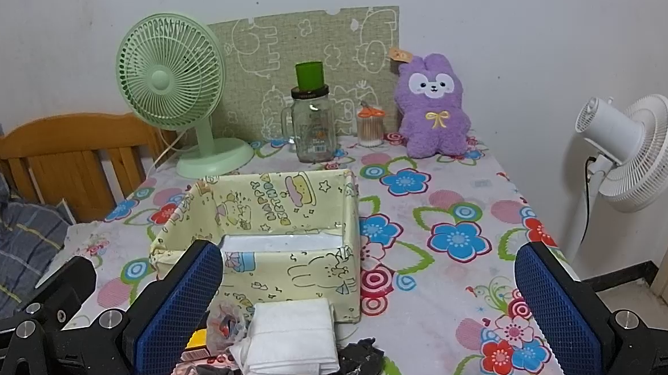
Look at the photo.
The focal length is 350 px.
On a mirror-reversed display of this view, which side of the white floor fan near column 634, row 152 would the purple plush bunny near column 431, row 109 show up on, right or left? Answer: right
If the small orange-lidded jar near column 371, row 126 were moved to the other side of the white floor fan near column 634, row 152, which way would it travel in the picture, left or right? Answer: right
